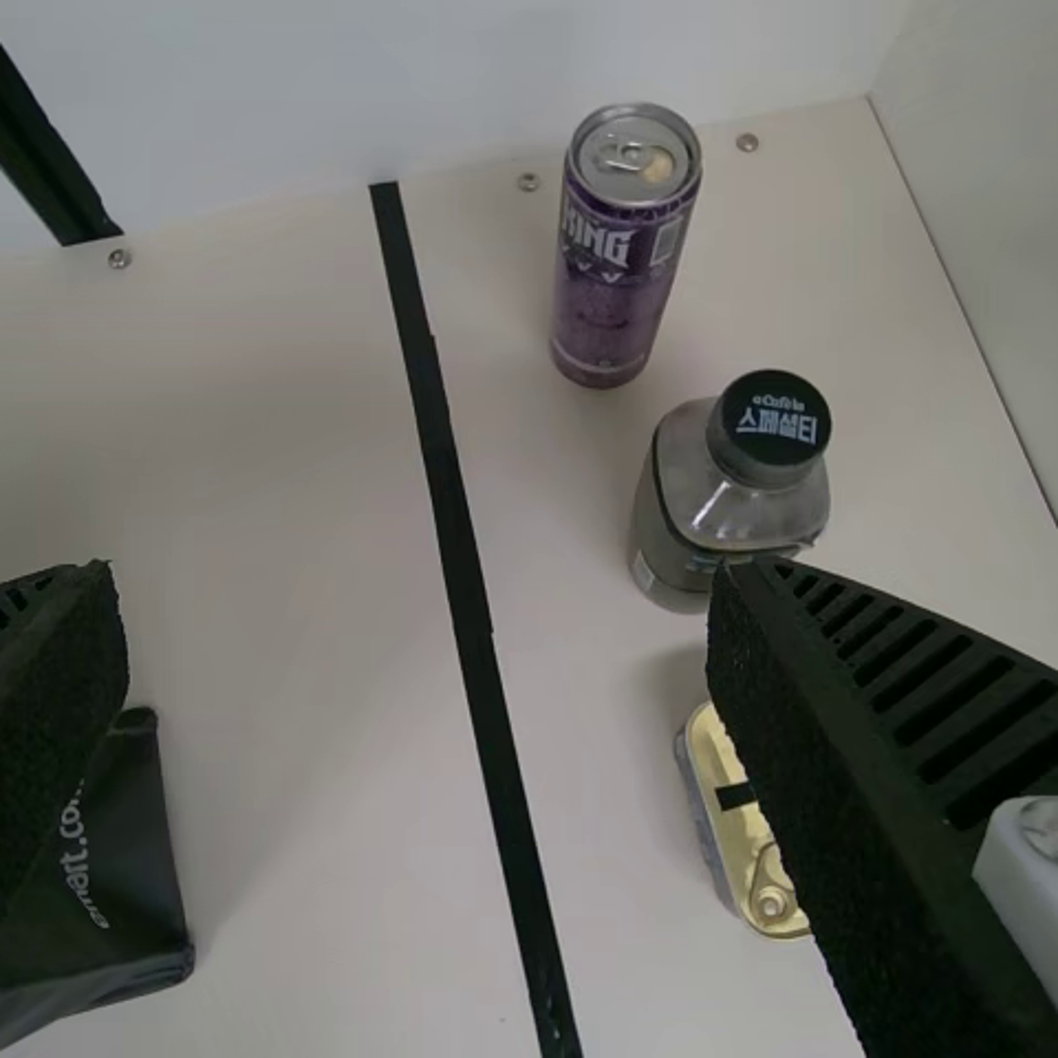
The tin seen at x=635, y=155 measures 5.2 cm across.
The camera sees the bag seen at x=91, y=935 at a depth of 35.7 cm.
